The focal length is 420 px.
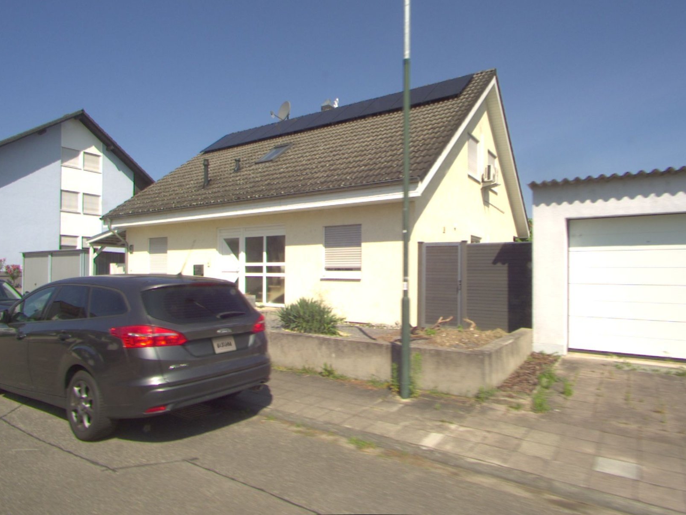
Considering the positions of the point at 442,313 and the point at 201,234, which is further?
the point at 201,234

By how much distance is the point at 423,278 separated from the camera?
9.19 meters

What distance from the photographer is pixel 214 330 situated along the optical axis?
4017 millimetres

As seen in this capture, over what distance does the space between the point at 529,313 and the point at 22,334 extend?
7697 mm

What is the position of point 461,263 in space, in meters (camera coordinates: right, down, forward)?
(2.50, 0.11, 8.74)

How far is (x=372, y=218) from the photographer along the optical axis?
32.2ft

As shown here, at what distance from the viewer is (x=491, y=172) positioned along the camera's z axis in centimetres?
1280

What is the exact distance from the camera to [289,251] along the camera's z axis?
11.3 metres

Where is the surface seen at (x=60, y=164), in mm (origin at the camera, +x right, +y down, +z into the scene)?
(-18047, -5717, 27999)

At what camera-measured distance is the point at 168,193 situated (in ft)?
49.1

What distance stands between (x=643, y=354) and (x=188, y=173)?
15.5 meters

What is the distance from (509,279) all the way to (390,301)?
104 inches

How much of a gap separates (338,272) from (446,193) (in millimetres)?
3379

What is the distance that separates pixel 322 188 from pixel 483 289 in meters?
4.24

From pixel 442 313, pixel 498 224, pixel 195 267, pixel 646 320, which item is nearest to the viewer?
pixel 646 320

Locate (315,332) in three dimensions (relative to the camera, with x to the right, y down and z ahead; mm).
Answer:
(-478, 1268, 7386)

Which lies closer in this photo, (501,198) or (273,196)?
(273,196)

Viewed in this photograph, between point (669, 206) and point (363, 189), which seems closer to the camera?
point (669, 206)

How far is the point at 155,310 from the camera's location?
3.82m

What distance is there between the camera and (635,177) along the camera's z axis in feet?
20.9

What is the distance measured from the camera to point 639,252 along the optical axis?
21.8ft

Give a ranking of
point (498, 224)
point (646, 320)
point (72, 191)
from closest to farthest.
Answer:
point (646, 320) < point (498, 224) < point (72, 191)

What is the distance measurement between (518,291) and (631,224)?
220 centimetres
